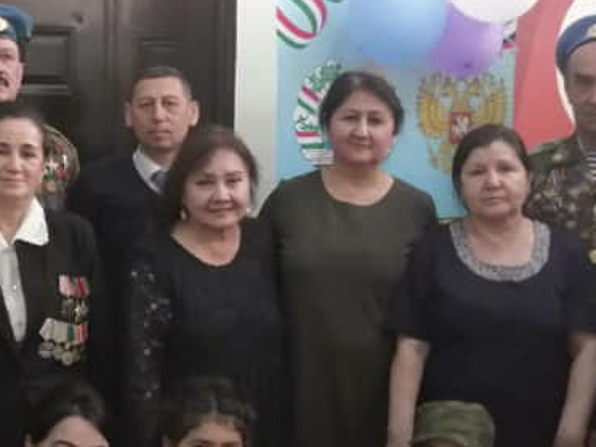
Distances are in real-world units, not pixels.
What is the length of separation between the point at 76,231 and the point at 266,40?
147cm

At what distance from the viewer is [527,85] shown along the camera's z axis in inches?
153

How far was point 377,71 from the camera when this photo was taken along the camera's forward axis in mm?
3711

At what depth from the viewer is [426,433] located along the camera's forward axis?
7.83ft

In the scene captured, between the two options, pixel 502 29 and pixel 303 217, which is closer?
pixel 303 217

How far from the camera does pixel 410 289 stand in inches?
105

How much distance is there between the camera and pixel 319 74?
375 centimetres

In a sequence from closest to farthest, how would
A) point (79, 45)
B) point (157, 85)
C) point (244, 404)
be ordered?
1. point (244, 404)
2. point (157, 85)
3. point (79, 45)

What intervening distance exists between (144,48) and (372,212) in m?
1.28

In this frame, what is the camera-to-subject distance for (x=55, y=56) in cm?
367

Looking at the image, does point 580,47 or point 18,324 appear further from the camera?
point 580,47

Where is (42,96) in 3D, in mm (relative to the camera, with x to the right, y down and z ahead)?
(-744, -369, 3662)

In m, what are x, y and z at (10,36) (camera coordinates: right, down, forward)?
(-0.68, -0.44, 2.98)

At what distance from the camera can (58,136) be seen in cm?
314

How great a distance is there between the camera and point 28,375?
96.1 inches

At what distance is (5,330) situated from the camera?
2.42 metres

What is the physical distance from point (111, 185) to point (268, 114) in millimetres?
1066

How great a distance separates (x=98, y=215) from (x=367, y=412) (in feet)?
2.52

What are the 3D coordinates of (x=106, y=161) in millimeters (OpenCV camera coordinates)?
(-460, -150, 3023)

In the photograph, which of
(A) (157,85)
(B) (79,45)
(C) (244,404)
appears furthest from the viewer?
(B) (79,45)

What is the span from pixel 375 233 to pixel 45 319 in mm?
735

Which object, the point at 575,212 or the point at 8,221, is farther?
the point at 575,212

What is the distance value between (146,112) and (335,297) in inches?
25.0
